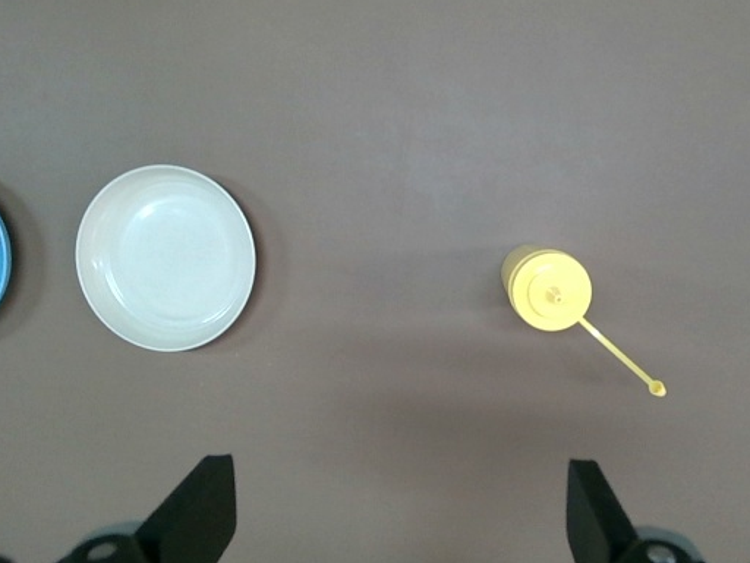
Not the length, the width: how wide is the cream-white plate near (166, 260)? No need to be exact. Reply in plain English.
Answer:
197 millimetres
ok so the cream-white plate near (166, 260) and the yellow squeeze bottle near (545, 288), which one is further away from the camera in this shot
Reply in plain English.
Answer:
The more distant is the cream-white plate.
Could you tell me how far apart the yellow squeeze bottle near (545, 288) and the cream-white plate near (166, 260) really are? No need to be exact. Reply in plain English.
Answer:
I get 425 millimetres.
